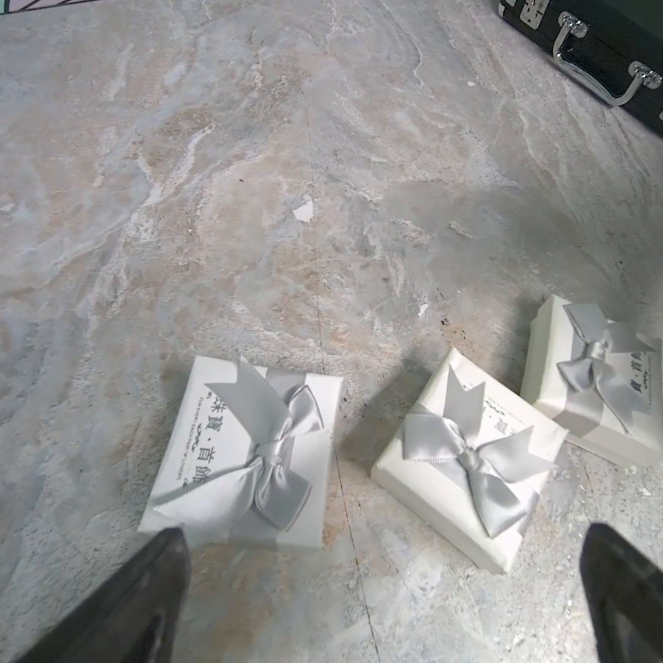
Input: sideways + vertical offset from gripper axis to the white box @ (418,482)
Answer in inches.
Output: Right: 0.6 inches; down: 2.6 inches.
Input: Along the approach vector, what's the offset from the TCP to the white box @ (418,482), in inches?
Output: 2.9 inches.
